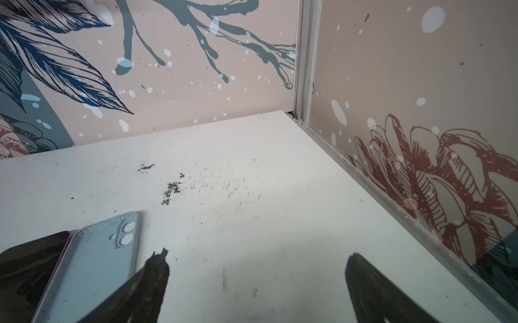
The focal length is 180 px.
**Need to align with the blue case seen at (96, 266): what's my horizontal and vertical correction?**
left by 17.7 cm and down by 10.2 cm

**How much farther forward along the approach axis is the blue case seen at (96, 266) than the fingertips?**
6.9 cm

